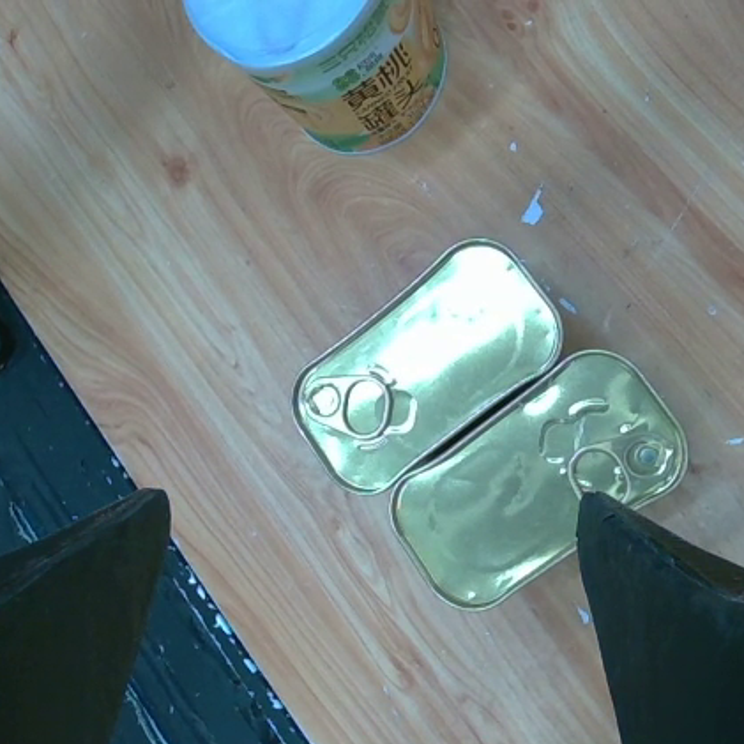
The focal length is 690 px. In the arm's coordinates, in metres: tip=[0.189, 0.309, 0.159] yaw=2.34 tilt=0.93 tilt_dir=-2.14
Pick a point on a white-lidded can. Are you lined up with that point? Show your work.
White-lidded can: at (352, 66)
Going straight down, the gripper lands at: (458, 482)
Gap right in the picture ≈ -0.033 m
Gap up in the picture ≈ 0.144 m
Picture right, in the arm's axes = (cos(yaw), sin(yaw)) = (cos(2.34), sin(2.34)) = (-0.696, 0.718)
Picture up, in the arm's axes = (-sin(yaw), cos(yaw)) = (-0.718, -0.696)
Move = gap right × picture right + gap up × picture up = -0.033 × (-0.696, 0.718) + 0.144 × (-0.718, -0.696) = (-0.080, -0.124) m
New position = tip + move = (0.189, 0.309) + (-0.080, -0.124) = (0.109, 0.185) m
Distance to move = √((-0.080)² + (-0.124)²) = 0.148 m
Lined up (within 0.02 m)? 0.148 ≥ 0.02, so no
